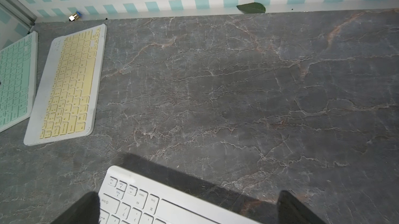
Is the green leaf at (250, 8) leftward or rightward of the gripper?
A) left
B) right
B
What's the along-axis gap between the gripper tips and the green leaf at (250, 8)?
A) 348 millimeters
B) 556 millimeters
A
